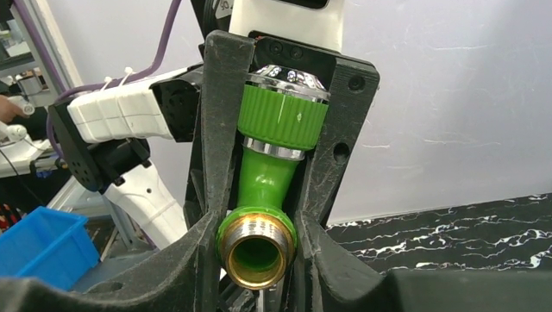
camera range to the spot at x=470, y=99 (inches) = 28.7
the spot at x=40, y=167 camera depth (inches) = 47.8
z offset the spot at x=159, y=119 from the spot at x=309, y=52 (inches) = 6.8
